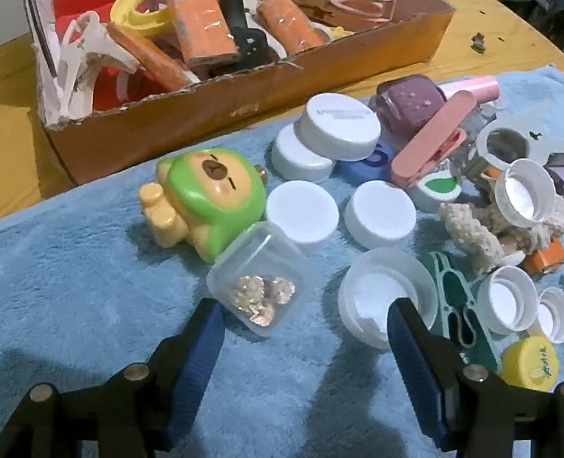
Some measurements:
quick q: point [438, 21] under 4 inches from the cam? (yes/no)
No
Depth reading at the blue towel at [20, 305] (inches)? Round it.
5 inches
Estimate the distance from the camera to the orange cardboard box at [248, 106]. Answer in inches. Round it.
6 inches
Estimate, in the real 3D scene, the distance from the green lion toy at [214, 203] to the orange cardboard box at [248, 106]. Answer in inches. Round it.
3 inches
